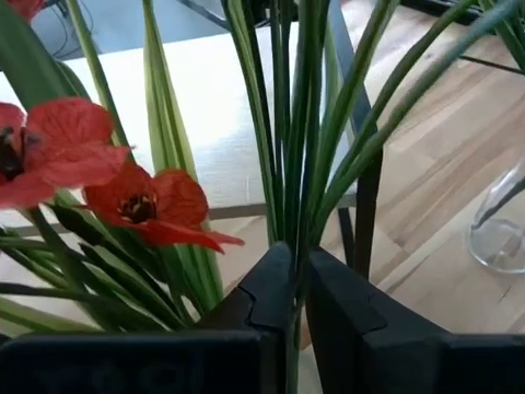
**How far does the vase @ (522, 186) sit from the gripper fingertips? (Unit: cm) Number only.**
22.6

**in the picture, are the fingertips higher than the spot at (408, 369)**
yes

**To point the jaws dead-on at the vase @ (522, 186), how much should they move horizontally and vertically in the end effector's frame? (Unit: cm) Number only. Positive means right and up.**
17.2, -2.2

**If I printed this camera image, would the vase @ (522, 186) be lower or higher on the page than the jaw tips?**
higher

